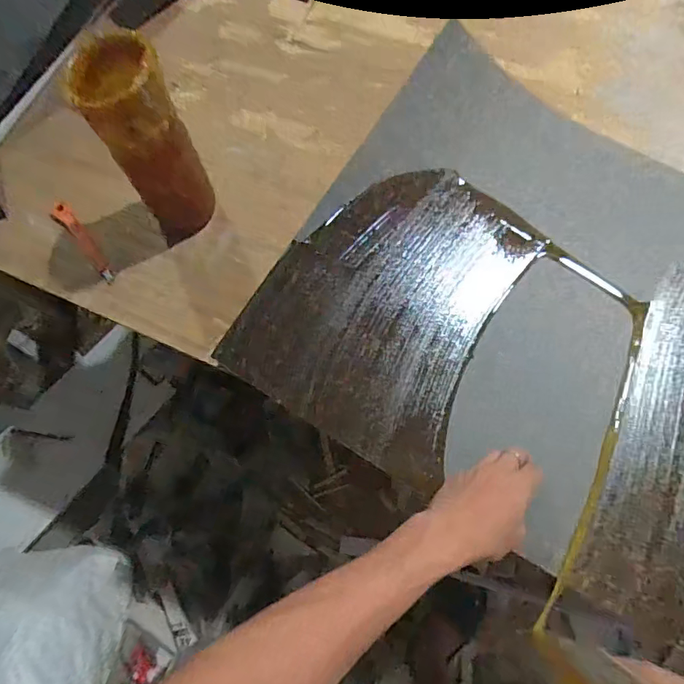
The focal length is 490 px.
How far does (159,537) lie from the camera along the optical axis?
125.3 centimetres

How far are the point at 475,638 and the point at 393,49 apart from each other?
49.04 inches

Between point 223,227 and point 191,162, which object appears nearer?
point 191,162

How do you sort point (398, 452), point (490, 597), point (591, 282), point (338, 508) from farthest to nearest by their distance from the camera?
point (338, 508)
point (490, 597)
point (591, 282)
point (398, 452)

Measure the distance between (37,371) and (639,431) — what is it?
1.476 metres

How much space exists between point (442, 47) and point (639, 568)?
2.097 ft

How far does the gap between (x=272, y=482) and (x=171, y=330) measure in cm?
81.0

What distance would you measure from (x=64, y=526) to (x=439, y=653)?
3.252 ft

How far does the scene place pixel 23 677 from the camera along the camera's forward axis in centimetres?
102.9

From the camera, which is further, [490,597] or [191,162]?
[490,597]

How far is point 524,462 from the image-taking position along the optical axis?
48.5 cm

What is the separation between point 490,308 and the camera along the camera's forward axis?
0.590 meters

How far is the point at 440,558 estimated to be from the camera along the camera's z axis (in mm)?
398

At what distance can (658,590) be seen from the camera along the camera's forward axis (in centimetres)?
45.7

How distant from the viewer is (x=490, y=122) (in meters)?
0.631

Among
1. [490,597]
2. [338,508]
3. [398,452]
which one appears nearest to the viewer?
[398,452]

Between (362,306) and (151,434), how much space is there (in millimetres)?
949

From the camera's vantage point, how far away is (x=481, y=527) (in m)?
0.422

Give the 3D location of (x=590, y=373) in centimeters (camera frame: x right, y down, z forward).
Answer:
(28.6, 3.7, 56.5)

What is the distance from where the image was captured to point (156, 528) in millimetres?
1257

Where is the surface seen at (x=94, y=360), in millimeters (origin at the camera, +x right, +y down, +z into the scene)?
(-739, 55, 1462)

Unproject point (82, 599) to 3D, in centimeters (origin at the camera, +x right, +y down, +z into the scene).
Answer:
(-65.7, 65.1, 123.8)

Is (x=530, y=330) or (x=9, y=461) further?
(x=9, y=461)
